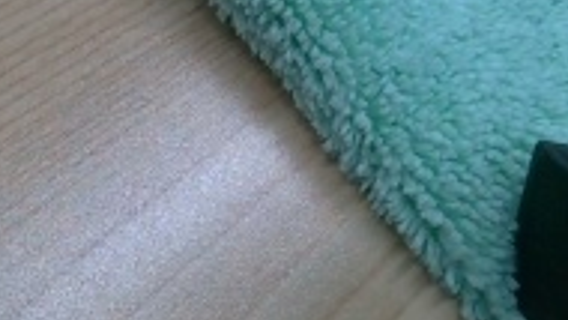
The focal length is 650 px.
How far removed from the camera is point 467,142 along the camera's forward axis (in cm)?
9.9

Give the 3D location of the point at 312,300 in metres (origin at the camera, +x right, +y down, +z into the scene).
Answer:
(0.004, 0.021, 0.099)

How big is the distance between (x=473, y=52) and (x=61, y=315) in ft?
0.24

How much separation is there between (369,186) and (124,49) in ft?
0.16

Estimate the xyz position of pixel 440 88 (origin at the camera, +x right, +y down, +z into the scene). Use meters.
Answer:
(0.022, -0.010, 0.102)

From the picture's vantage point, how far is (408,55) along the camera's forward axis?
102 mm

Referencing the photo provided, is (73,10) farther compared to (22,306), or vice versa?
(73,10)

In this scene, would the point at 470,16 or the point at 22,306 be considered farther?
the point at 470,16

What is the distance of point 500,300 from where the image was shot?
3.66 inches

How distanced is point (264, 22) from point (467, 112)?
33 millimetres

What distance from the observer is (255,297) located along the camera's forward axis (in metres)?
0.10

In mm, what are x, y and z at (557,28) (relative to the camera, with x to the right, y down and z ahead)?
(43, -21, 116)

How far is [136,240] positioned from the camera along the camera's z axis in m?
0.10

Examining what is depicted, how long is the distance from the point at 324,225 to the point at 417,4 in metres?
0.04

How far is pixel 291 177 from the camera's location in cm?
10.7

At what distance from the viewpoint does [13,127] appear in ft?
0.33

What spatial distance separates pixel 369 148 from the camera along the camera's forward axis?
9.8 cm

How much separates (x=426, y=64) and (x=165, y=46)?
0.04m

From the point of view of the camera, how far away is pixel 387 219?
100mm

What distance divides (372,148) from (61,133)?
4.9 cm
